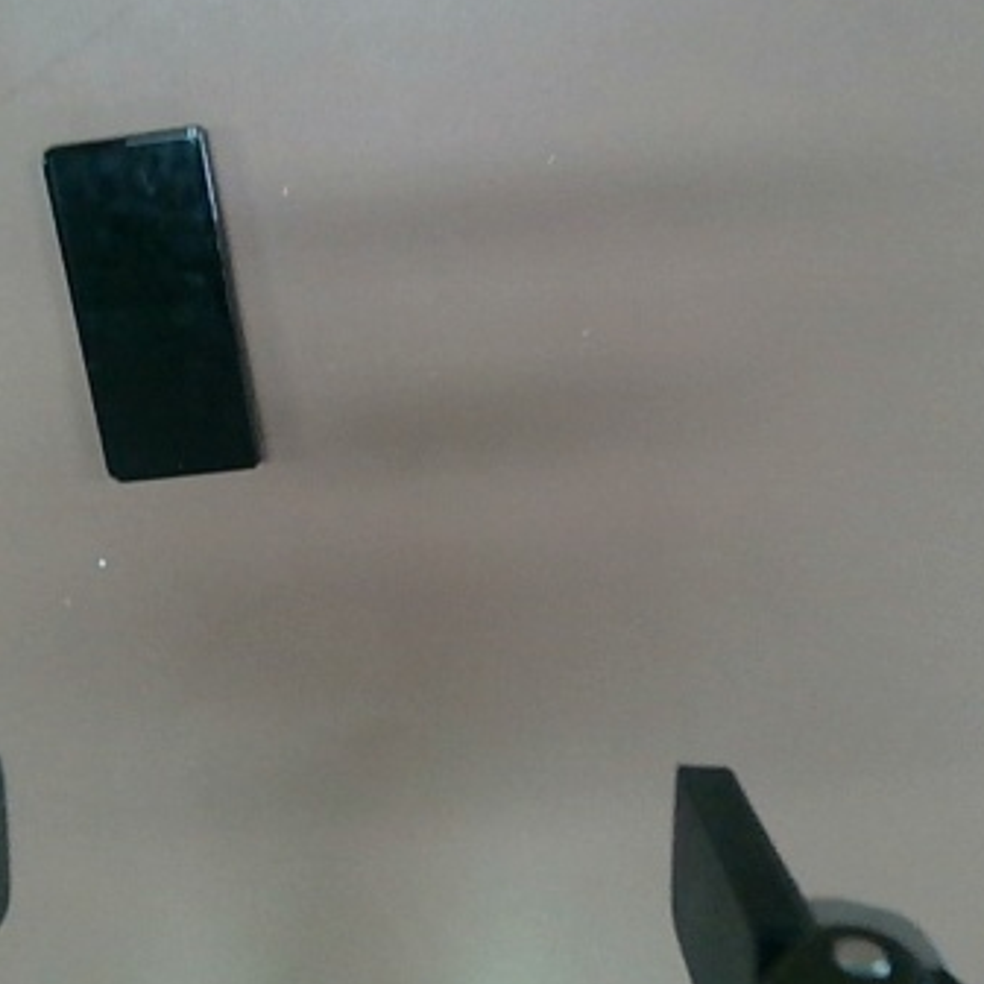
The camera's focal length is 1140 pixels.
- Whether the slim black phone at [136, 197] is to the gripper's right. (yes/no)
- No.
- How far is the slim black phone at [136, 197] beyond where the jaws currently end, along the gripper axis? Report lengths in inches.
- I'd say 13.5 in.
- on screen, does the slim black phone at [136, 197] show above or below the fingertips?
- The slim black phone at [136, 197] appears above the fingertips in the picture.
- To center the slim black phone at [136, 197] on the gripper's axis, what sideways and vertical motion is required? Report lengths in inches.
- It's 4.4 in left and 3.9 in up in the gripper's frame.
